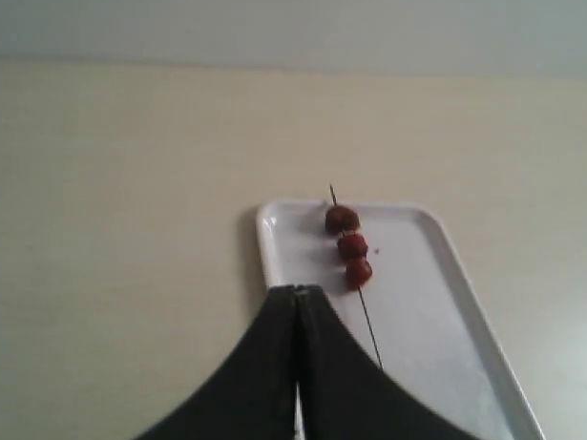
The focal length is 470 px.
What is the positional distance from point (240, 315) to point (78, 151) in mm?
206

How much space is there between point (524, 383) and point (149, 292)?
307 mm

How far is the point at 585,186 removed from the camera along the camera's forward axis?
1.931 feet

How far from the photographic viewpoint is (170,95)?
1.594 ft

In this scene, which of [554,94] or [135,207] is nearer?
[135,207]

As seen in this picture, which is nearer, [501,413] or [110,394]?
[110,394]

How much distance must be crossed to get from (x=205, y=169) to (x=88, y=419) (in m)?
0.226

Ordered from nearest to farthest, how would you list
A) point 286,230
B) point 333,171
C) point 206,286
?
1. point 206,286
2. point 286,230
3. point 333,171

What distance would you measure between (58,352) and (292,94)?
0.361 metres

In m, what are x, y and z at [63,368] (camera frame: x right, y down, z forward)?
(-0.147, 0.095, 0.308)

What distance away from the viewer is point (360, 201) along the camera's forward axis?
46.4cm

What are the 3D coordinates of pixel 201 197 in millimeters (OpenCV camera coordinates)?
(-82, -21, 419)

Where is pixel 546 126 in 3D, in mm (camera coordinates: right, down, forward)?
(350, -130, 652)

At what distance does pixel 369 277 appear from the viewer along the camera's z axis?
1.307 feet

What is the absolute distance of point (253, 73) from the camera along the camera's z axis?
1.794ft

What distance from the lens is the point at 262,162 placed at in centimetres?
46.3

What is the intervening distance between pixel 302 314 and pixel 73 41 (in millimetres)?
474

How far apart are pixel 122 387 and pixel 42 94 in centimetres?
29.1

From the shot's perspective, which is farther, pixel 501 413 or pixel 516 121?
pixel 516 121

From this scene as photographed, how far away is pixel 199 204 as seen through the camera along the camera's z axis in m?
0.413

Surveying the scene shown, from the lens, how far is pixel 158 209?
1.310 ft

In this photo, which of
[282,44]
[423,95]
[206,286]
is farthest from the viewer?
[423,95]

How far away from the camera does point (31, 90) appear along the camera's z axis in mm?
441
